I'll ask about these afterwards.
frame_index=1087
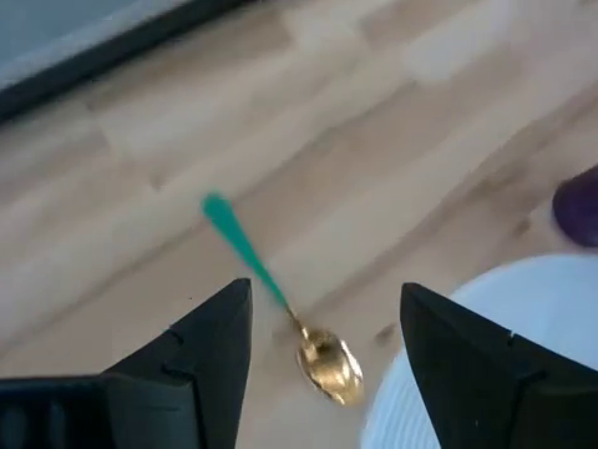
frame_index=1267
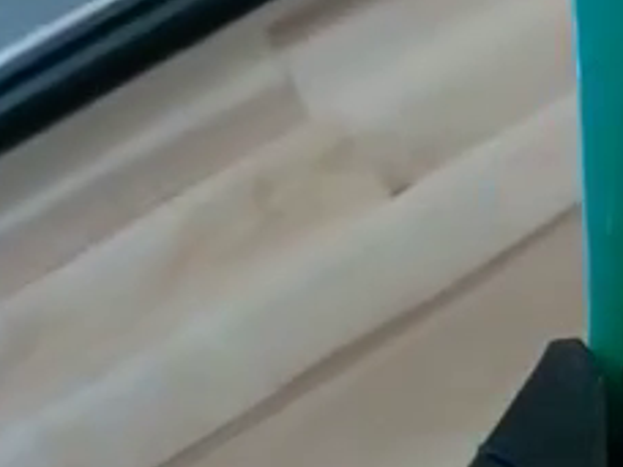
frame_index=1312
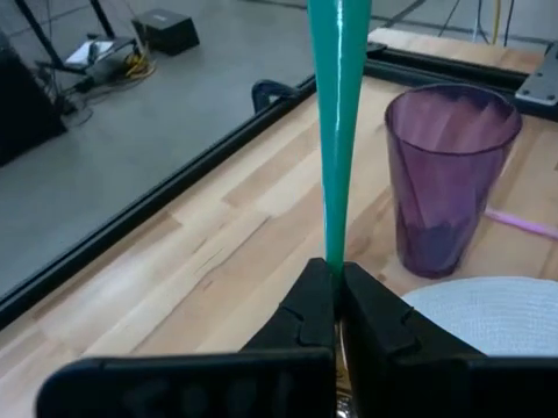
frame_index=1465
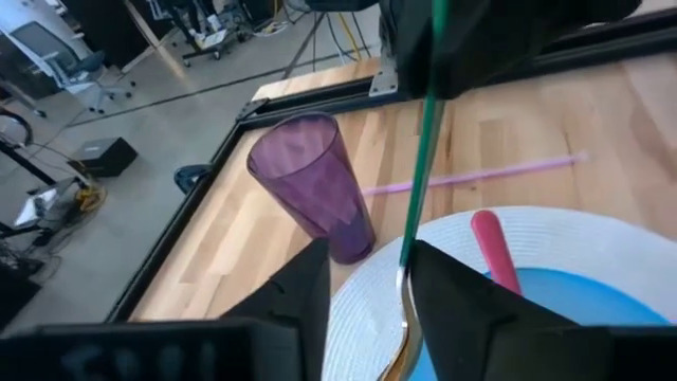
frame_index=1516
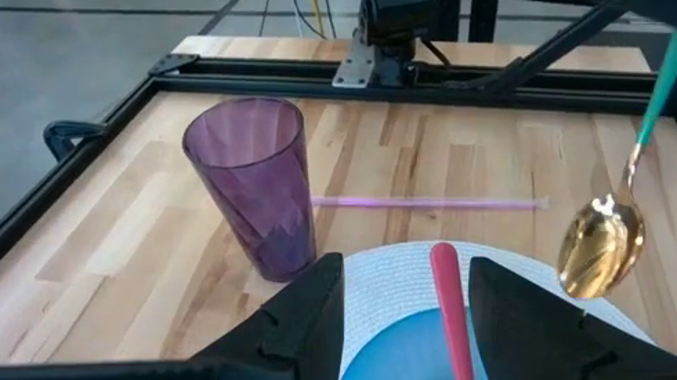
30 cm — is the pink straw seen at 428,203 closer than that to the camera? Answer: Nope.
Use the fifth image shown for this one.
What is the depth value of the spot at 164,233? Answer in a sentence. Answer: From where the picture was taken, the spot at 164,233 is about 48.8 cm away.
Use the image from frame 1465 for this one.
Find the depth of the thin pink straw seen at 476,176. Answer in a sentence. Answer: The distance between the lens and the thin pink straw seen at 476,176 is 40.5 cm.
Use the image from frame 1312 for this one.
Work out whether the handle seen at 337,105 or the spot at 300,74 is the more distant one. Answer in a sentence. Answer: Of the handle seen at 337,105 and the spot at 300,74, the more distant from the viewpoint is the spot at 300,74.
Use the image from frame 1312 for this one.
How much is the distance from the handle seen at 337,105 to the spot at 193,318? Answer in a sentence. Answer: distance from the handle seen at 337,105 to the spot at 193,318 is roughly 31.3 cm
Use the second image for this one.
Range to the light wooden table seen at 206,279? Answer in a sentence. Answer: The z-distance from the camera to the light wooden table seen at 206,279 is 32.5 cm.
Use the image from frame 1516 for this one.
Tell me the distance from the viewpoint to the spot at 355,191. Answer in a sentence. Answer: The camera sees the spot at 355,191 at a depth of 49.8 cm.
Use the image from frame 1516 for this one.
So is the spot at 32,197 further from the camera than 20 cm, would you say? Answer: Yep.
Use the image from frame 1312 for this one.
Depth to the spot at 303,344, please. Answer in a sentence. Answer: Relative to the camera, the spot at 303,344 sits at a depth of 6.1 cm.
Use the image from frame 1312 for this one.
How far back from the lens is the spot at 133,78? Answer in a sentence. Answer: The camera is separated from the spot at 133,78 by 289.3 cm.
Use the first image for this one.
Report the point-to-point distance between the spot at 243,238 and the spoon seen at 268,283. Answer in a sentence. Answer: A straight line from the spot at 243,238 to the spoon seen at 268,283 would be 3.7 cm long.
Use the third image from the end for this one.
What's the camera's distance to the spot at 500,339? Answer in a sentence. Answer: The spot at 500,339 has a depth from the camera of 28.9 cm.
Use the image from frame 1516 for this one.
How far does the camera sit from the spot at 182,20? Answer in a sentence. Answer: By my estimate, the spot at 182,20 is 307.3 cm from the camera.
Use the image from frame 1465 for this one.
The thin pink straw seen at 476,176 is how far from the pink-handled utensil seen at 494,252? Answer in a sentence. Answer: The pink-handled utensil seen at 494,252 and the thin pink straw seen at 476,176 are 18.3 cm apart.
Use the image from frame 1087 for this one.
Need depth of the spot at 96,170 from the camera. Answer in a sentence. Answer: The distance between the lens and the spot at 96,170 is 29.0 cm.
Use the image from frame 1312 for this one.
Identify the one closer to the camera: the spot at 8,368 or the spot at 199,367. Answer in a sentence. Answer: Of the spot at 8,368 and the spot at 199,367, the one in front from the camera's view is the spot at 199,367.
